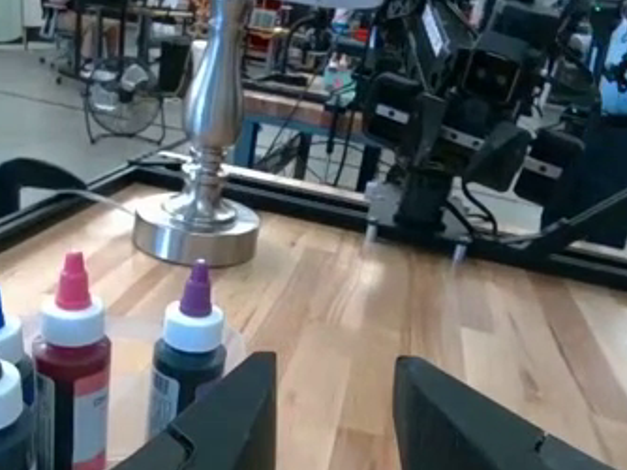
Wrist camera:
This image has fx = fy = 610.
Quick check: fingertips to the red-capped food coloring bottle near x=72, y=346, along the approach axis, how far?
A: 306 mm
B: 140 mm
B: 140 mm
Robot, how far are your fingertips from the purple-topped bottle near x=188, y=350?
A: 330 mm
B: 175 mm
B: 175 mm
Which way to the red-capped food coloring bottle near x=72, y=346 from the tool tip, left or right?
A: right
B: left
B: left
